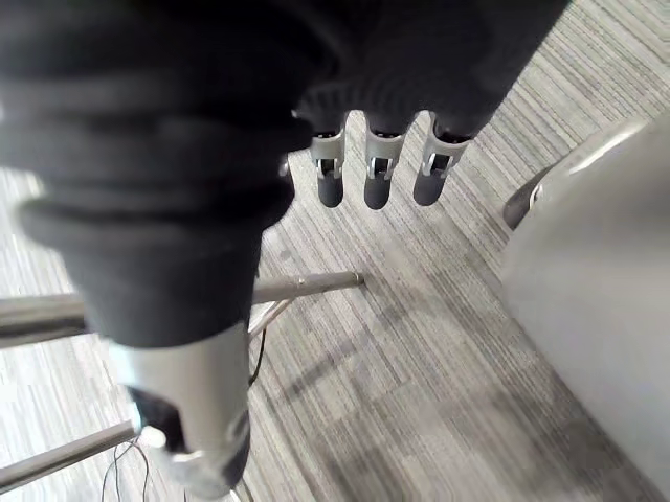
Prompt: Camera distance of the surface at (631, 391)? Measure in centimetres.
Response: Looks like 15.4 cm.

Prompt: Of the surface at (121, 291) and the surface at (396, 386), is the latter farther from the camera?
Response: Yep

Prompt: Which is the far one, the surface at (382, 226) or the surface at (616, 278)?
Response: The farther one is the surface at (382, 226).

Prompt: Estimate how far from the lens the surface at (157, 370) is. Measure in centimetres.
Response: It's roughly 7.1 cm from the lens.

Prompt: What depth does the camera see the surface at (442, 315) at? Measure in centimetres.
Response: Roughly 58.4 cm.

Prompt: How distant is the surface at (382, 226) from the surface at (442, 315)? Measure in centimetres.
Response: Somewhere around 20.5 cm.

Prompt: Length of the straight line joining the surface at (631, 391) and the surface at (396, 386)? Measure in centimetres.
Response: Roughly 50.0 cm.

